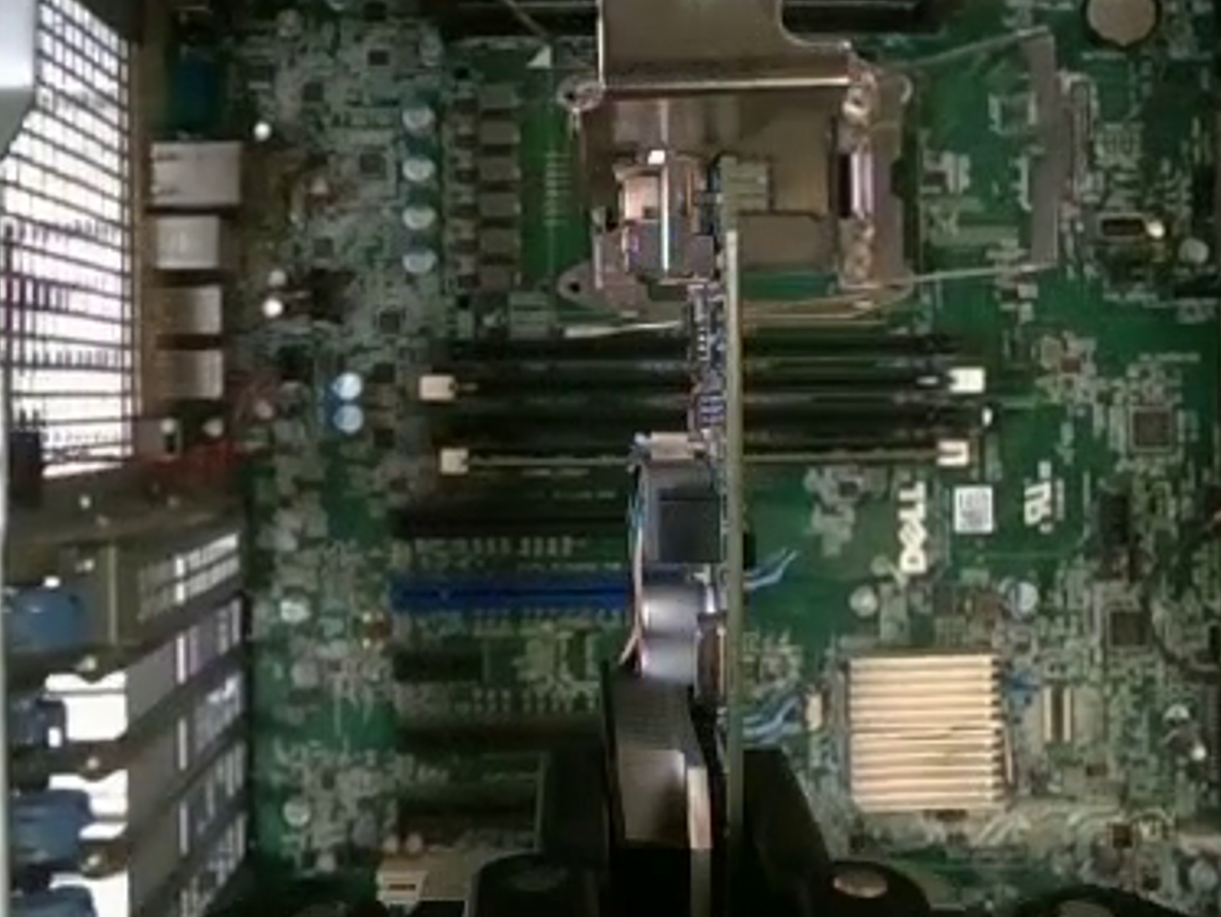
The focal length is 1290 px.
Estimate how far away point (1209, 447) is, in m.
0.371
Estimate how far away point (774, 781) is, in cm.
13.5
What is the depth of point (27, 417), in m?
0.267
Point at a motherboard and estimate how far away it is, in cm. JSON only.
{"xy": [990, 505], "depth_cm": 37.1}
